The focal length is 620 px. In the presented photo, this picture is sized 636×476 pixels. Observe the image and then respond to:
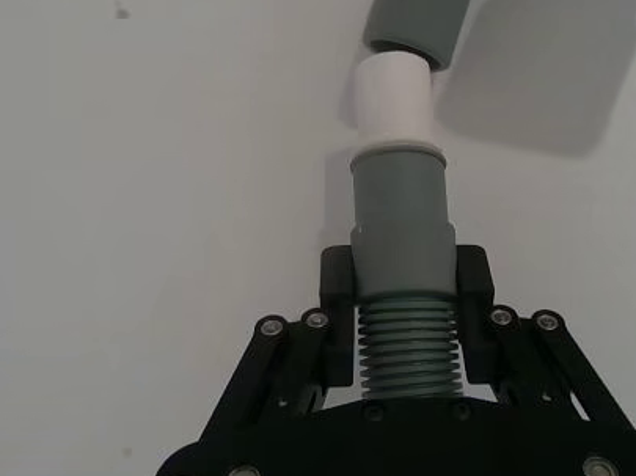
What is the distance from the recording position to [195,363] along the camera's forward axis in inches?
8.91

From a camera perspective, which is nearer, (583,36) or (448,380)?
(448,380)

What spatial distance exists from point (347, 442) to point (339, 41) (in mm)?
154

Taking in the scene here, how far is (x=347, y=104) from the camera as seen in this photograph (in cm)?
21.7

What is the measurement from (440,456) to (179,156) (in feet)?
0.54

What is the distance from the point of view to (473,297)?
0.15 meters

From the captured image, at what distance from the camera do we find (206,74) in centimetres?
23.7

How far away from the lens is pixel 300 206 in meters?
0.22

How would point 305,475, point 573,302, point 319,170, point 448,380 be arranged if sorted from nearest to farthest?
1. point 305,475
2. point 448,380
3. point 573,302
4. point 319,170

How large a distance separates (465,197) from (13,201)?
18.0 cm

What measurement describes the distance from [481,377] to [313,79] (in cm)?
12.5

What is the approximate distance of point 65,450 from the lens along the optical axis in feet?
0.79

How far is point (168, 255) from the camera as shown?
9.22 inches

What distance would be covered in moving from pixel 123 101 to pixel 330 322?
147 mm

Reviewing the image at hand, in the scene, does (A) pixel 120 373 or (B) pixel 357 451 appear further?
(A) pixel 120 373

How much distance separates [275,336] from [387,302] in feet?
0.09

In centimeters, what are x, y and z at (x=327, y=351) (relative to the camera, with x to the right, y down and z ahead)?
(0.3, 2.6, 14.7)

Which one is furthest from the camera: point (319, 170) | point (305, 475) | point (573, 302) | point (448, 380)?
point (319, 170)

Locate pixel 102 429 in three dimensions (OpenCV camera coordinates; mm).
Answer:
(-77, 69, 236)

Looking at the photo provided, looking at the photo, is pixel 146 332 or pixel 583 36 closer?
pixel 583 36

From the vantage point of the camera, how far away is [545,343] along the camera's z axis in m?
0.14

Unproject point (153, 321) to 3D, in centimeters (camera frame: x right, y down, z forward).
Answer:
(-5.9, 3.0, 23.4)

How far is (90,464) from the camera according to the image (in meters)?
0.23
